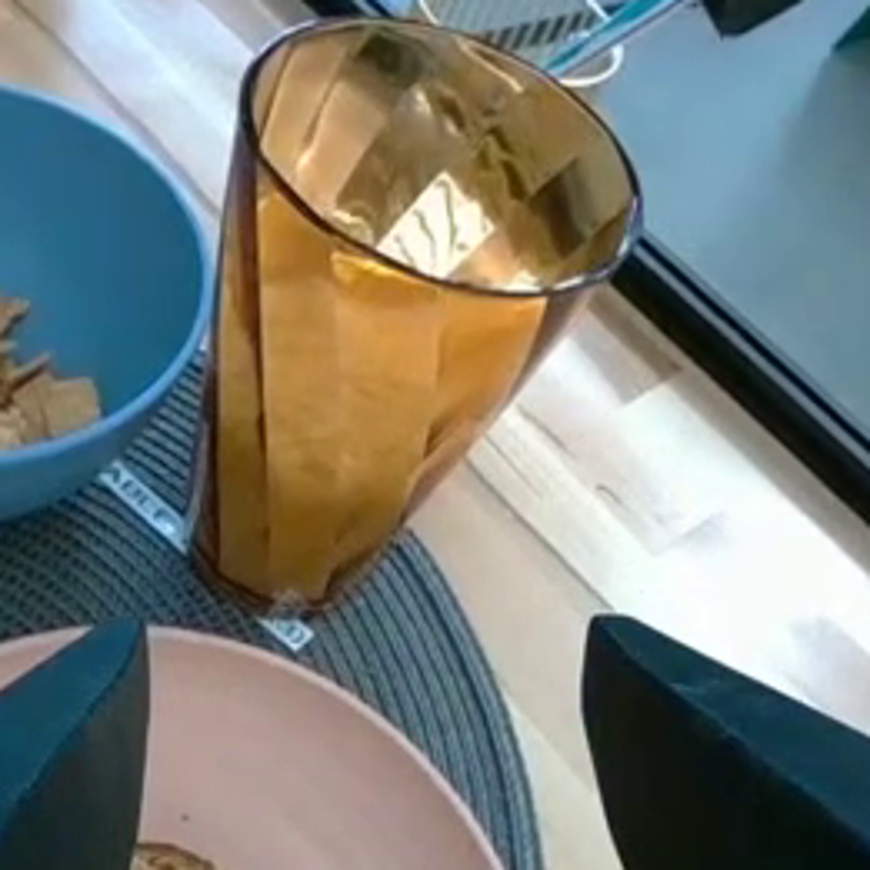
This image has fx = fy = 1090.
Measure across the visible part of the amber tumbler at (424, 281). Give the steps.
Physical span ≈ 12.3 cm
Endpoints: (402, 523), (447, 32)
Span in pixels = √((447 - 402)² + (523 - 32)²) = 493 px
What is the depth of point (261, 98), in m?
0.233
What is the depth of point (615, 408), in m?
0.434
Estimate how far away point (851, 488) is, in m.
0.435
